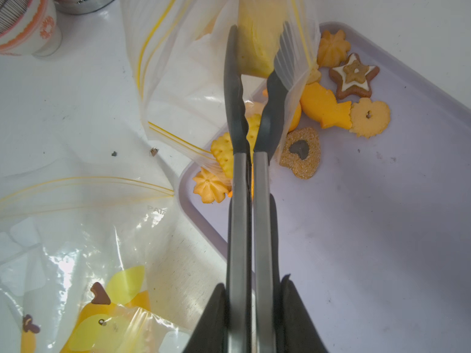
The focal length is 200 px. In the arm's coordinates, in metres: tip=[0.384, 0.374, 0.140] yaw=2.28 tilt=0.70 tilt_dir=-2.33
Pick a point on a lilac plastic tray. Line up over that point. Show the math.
Lilac plastic tray: at (400, 224)
Spot straight below the gripper: (236, 292)
Gap right in the image ≈ 0.151 m
Gap up in the image ≈ 0.032 m
Image right, in the arm's axes = (cos(yaw), sin(yaw)) = (cos(2.28), sin(2.28)) = (-0.651, 0.759)
Image up, in the arm's axes = (-sin(yaw), cos(yaw)) = (-0.759, -0.651)
Move = gap right · image right + gap up · image up = 0.151 · (-0.651, 0.759) + 0.032 · (-0.759, -0.651) = (-0.123, 0.094) m
New position = tip + move = (0.384, 0.374) + (-0.123, 0.094) = (0.261, 0.468) m
Length of the move = √((-0.123)² + 0.094²) = 0.155 m
Lined up already (within 0.02 m)? 0.155 ≥ 0.02, so no
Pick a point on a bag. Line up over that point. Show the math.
Bag: at (67, 221)
Spot straight below the gripper: (236, 292)
Gap right in the image ≈ -0.207 m
Gap up in the image ≈ 0.033 m
Image right, in the arm's axes = (cos(yaw), sin(yaw)) = (cos(2.28), sin(2.28)) = (-0.651, 0.759)
Image up, in the arm's axes = (-sin(yaw), cos(yaw)) = (-0.759, -0.651)
Move = gap right · image right + gap up · image up = -0.207 · (-0.651, 0.759) + 0.033 · (-0.759, -0.651) = (0.110, -0.179) m
New position = tip + move = (0.384, 0.374) + (0.110, -0.179) = (0.494, 0.195) m
Length of the move = √(0.110² + (-0.179)²) = 0.210 m
Lined up already (within 0.02 m)? 0.210 ≥ 0.02, so no
